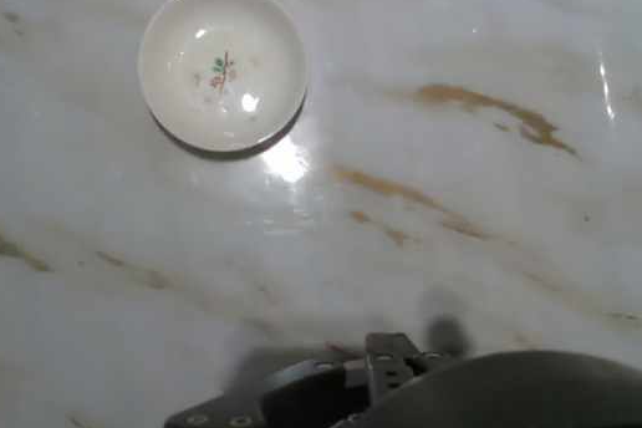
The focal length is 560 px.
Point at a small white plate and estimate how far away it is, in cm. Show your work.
Pixel: (224, 69)
Edge pixels: (139, 72), (307, 72)
Size in the image = 307 − 139 = 168 px
Actual size ≈ 10.1 cm
Distance from the camera = focal length × actual size ÷ size in the image = 560 × 10.1 ÷ 168 = 33.7 cm
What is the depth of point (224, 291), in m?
0.350
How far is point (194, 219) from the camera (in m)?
0.351
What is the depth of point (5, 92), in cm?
34.9
